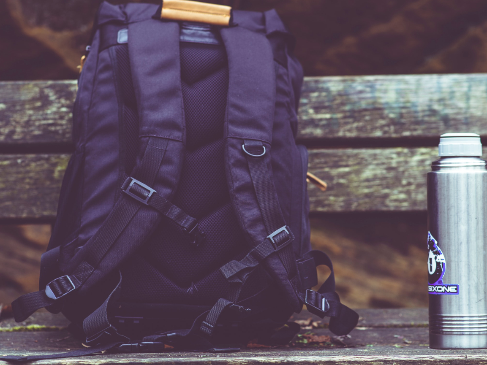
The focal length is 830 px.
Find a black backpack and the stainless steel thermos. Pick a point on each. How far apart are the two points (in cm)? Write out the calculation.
Black backpack: pixel (184, 187), depth ≈ 109.2 cm
Stainless steel thermos: pixel (460, 246), depth ≈ 104.1 cm
Offset in the image plane ≈ 35.4 cm
Depth offset = 109.2 - 104.1 = 5.1 cm
Total distance = √(offset in the image plane² + depth offset²) = √(35.4² + 5.1²) = 35.8 cm
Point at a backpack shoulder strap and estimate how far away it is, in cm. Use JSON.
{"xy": [144, 178], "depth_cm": 105.5}
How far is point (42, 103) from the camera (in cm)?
138.3
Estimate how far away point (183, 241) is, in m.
1.087
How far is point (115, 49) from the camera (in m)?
1.140
